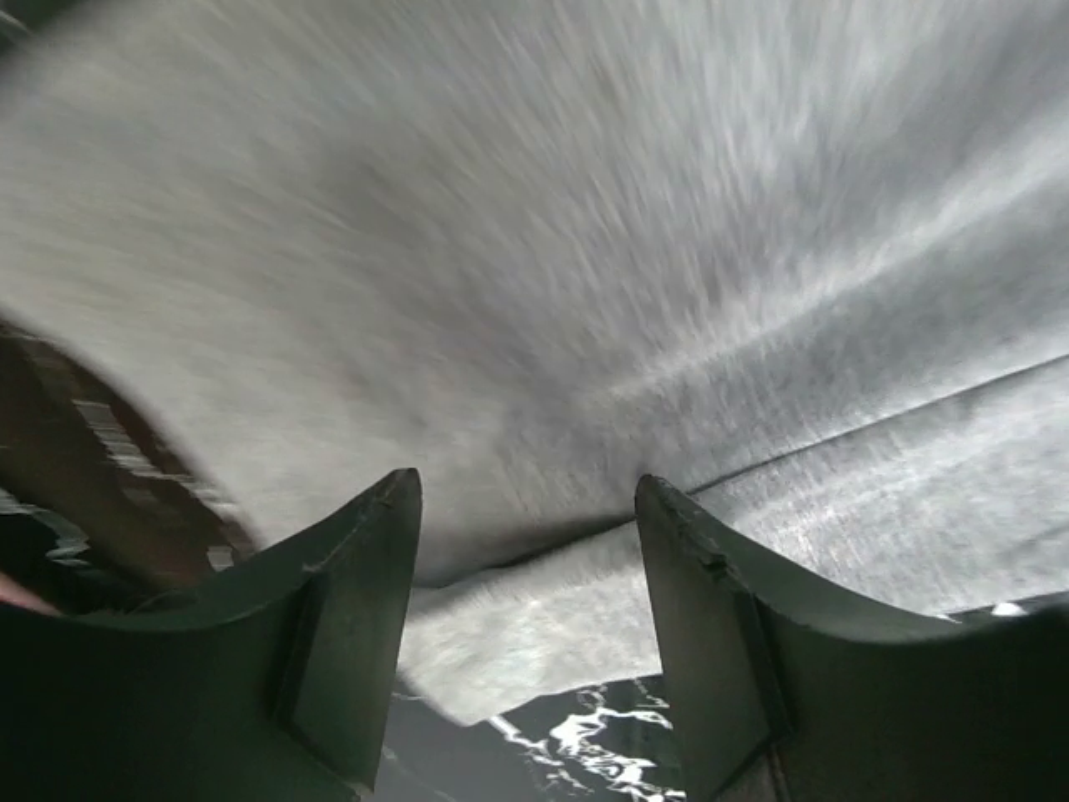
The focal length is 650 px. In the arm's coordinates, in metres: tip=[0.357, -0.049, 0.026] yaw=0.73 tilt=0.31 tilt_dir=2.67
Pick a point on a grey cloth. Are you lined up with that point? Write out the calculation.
Grey cloth: at (537, 251)
Spot straight below the gripper: (537, 447)
Gap right in the picture: about -0.001 m
Gap up in the picture: about 0.052 m
Picture right, in the arm's axes = (cos(yaw), sin(yaw)) = (cos(0.73), sin(0.73)) = (0.745, 0.667)
Picture up, in the arm's axes = (-sin(yaw), cos(yaw)) = (-0.667, 0.745)
Move = gap right * picture right + gap up * picture up = -0.001 * (0.745, 0.667) + 0.052 * (-0.667, 0.745) = (-0.035, 0.038) m
Target = tip + move = (0.357, -0.049) + (-0.035, 0.038) = (0.322, -0.011) m
Length of the move = sqrt((-0.035)^2 + 0.038^2) = 0.052 m
Lined up (within 0.02 m)? 0.052 >= 0.02, so no
